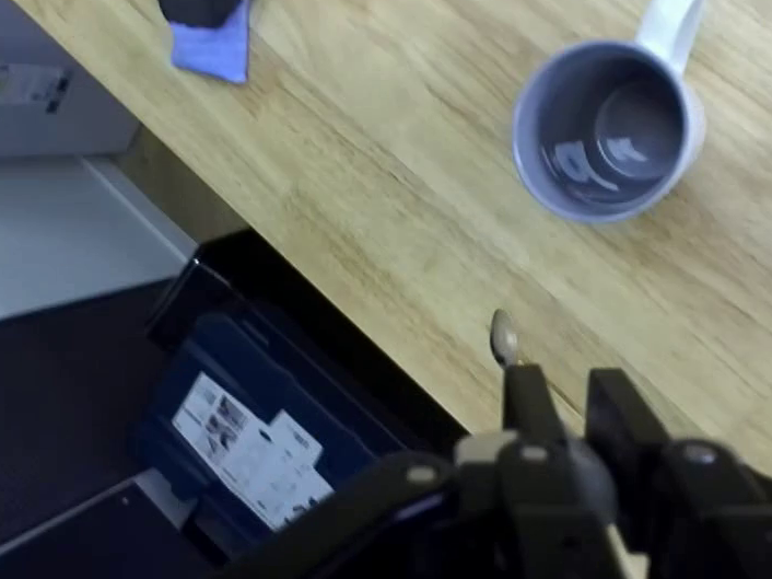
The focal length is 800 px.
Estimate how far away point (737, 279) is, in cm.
48.0
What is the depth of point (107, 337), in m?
1.197
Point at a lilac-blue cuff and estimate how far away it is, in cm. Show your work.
Position in the image: (213, 44)
Opposite edges: (172, 36), (247, 39)
Size in pixels = √((247 - 172)² + (39 - 36)²) = 75 px
Actual size ≈ 5.5 cm
Depth = focal length · actual size / size in pixels = 800 · 5.5 / 75 = 58.7 cm
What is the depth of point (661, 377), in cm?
51.4
